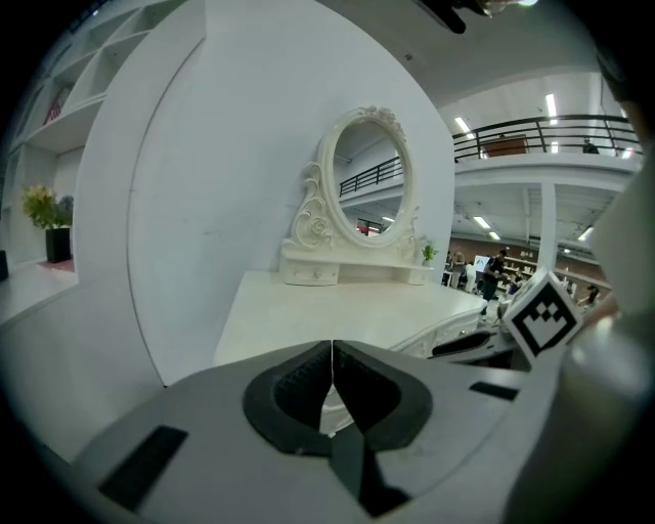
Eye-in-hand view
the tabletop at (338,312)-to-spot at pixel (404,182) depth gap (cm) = 41.8
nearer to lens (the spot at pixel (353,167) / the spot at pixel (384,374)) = spot at pixel (384,374)
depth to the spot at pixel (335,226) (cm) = 59.7
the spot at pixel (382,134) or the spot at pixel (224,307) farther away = spot at pixel (382,134)
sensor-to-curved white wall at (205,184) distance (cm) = 42.0
